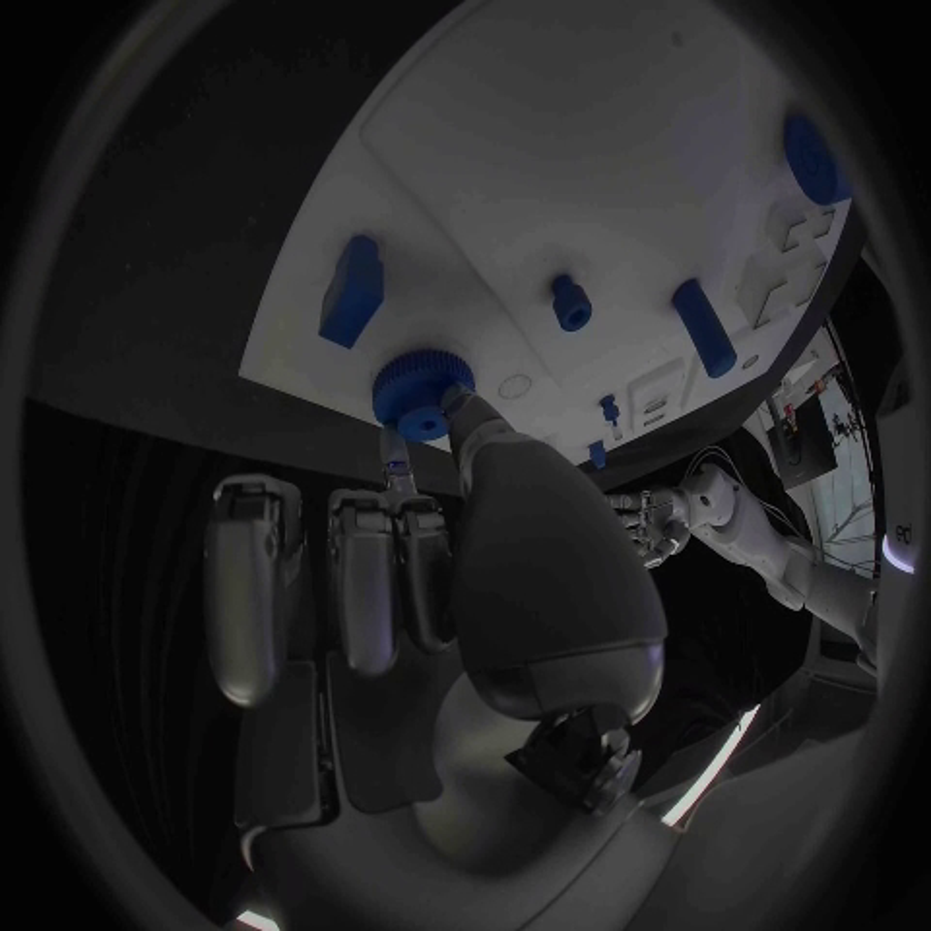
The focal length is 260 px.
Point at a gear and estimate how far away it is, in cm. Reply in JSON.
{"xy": [410, 386], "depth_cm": 12.8}
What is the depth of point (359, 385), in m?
0.139
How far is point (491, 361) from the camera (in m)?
0.144
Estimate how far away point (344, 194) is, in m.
0.060
